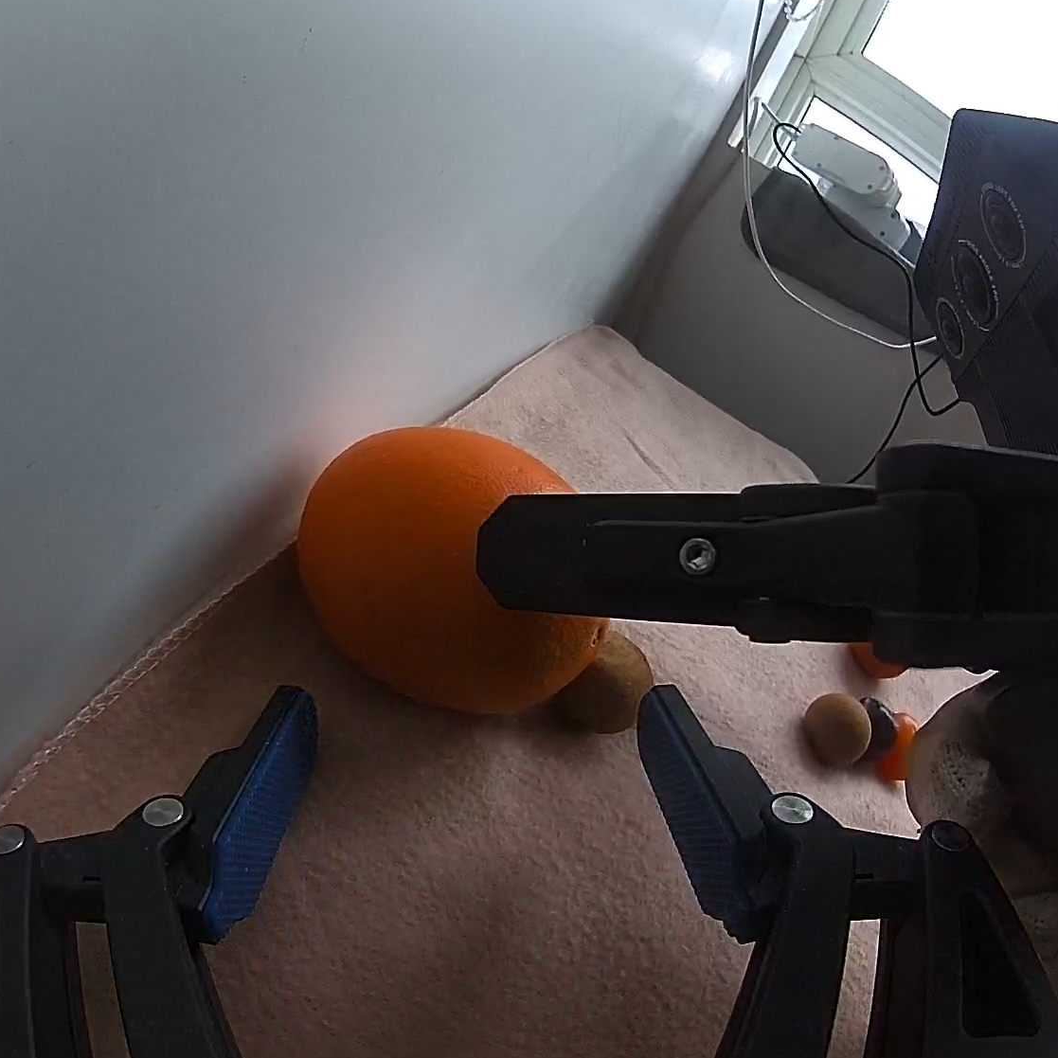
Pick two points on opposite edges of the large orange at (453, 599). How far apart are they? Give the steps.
Actual size: about 6.4 cm
Endpoints: (406, 427), (485, 715)
Apparent size = sqrt((485 - 406)^2 + (715 - 427)^2) = 299 px
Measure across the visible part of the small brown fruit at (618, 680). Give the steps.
Actual size: about 2.4 cm
Endpoints: (579, 727), (642, 653)
Apparent size = sqrt((642 - 579)^2 + (727 - 653)^2) = 97 px
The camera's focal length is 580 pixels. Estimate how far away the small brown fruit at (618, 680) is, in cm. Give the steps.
Distance = focal length * actual size / apparent size = 580 * 2.4 / 97 = 14.4 cm
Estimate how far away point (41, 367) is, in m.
0.054
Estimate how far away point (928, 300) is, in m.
0.119
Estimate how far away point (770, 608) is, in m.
0.067
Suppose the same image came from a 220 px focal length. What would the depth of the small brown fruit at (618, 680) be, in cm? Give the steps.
Distance = focal length * actual size / apparent size = 220 * 2.4 / 97 = 5.4 cm
